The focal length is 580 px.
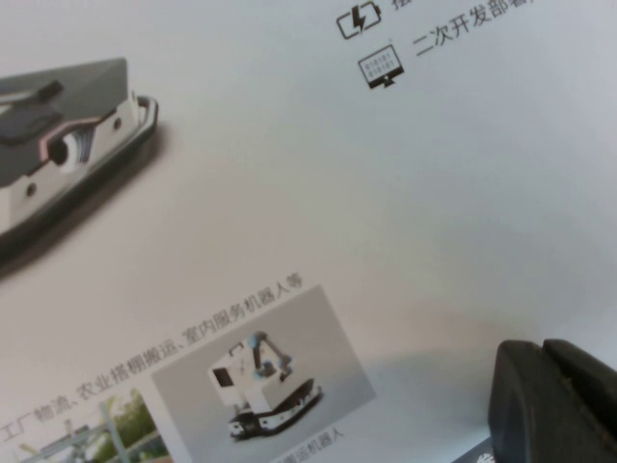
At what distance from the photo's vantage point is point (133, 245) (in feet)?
0.383

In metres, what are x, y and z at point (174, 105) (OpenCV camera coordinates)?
(-0.027, -0.027, 0.119)

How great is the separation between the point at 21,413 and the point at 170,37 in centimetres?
8.0

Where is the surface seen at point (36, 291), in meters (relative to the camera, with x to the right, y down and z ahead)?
(-0.052, 0.010, 0.114)

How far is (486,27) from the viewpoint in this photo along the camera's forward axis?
12.9cm

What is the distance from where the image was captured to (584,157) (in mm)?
130

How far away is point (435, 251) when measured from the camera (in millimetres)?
125

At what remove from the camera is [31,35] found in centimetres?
11.6

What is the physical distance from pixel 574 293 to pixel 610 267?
10mm

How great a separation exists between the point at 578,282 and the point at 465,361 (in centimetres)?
3.1

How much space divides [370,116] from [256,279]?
0.042 metres

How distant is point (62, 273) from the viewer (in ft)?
0.376

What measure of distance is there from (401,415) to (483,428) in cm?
1.8

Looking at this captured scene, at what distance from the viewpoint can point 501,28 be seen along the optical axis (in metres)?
0.129

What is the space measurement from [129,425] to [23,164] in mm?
55

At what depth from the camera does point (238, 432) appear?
11.8 centimetres

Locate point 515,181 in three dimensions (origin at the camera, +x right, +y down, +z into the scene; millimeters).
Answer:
(46, -12, 128)

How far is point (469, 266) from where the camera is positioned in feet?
0.411
